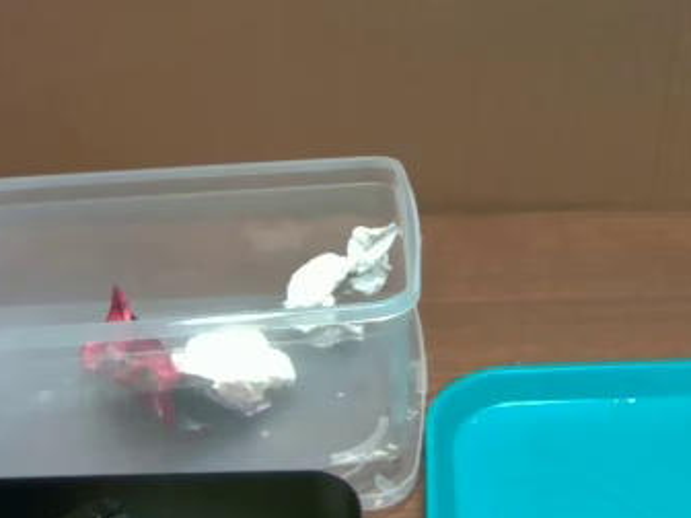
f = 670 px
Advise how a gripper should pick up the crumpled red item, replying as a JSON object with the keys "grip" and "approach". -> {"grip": "light pinch, so it isn't crushed or torn", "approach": "from above, through the open top and clear of the rim"}
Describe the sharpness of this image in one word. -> Soft
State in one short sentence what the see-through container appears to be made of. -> It appears to be made of clear plastic.
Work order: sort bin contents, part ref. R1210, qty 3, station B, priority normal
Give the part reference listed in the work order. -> It's R1210.
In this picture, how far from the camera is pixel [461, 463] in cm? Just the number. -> 32.4
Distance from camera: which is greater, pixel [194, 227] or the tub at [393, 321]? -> pixel [194, 227]
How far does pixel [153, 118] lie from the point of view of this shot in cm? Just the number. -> 60.8
